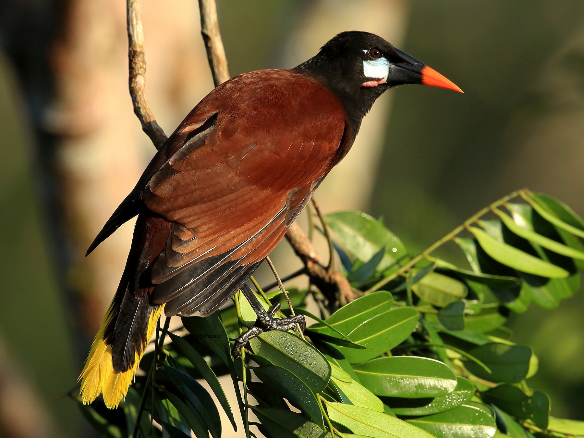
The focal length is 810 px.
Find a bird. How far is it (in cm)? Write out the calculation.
Position in the image: (234, 192)
Opposite edges: (79, 379), (374, 37)
Size in pixels = sqrt((374 - 79)**2 + (379 - 37)**2) = 452 px
Physical size ~ 35.8 cm
Depth = focal length * physical size / size in pixels = 810 * 35.8 / 452 = 64.2 cm
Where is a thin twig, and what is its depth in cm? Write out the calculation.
Position in the image: (443, 240)
Opposite edges: (366, 293), (520, 190)
Size in pixels = sqrt((520 - 366)**2 + (293 - 190)**2) = 185 px
Physical size ~ 16.0 cm
Depth = focal length * physical size / size in pixels = 810 * 16.0 / 185 = 70.1 cm
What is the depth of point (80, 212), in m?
0.892
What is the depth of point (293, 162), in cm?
66.7
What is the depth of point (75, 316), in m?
0.923
